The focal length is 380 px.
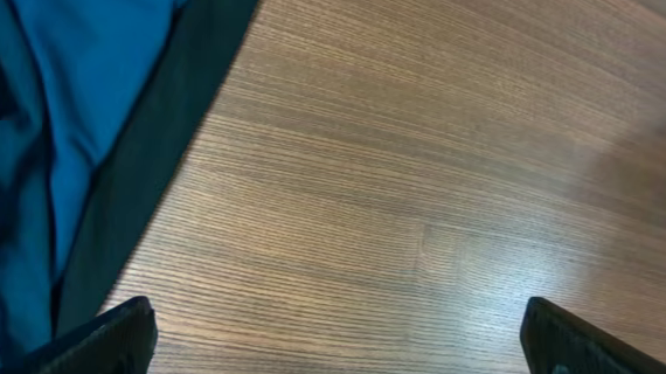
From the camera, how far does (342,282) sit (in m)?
0.247

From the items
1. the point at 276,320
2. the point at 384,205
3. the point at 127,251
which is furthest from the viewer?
the point at 384,205

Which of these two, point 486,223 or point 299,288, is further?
point 486,223

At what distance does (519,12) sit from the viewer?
328 millimetres

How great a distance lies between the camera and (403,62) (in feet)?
0.931

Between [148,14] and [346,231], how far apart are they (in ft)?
0.578

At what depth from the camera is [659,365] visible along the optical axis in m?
0.062

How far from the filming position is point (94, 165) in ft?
0.667

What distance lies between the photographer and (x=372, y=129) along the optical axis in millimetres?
268

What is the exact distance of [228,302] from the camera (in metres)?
0.224

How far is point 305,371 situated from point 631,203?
0.324 m

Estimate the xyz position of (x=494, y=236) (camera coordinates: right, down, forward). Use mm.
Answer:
(124, 38, 288)

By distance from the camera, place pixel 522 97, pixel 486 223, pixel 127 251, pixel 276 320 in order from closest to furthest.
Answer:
pixel 127 251
pixel 276 320
pixel 486 223
pixel 522 97

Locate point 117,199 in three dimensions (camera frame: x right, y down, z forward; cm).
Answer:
(-11.8, 0.7, 20.9)

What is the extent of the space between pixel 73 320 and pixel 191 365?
0.064m

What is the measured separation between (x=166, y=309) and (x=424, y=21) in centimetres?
27.1

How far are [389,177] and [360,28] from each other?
0.366 ft

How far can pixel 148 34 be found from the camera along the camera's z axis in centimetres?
21.8

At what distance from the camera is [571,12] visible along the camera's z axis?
1.141 ft

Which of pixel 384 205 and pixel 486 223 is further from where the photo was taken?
pixel 486 223

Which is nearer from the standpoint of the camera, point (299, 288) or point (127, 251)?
point (127, 251)

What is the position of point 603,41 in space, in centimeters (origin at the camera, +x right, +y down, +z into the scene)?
(26.3, -14.1, 35.6)

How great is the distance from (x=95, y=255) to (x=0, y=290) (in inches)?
1.53
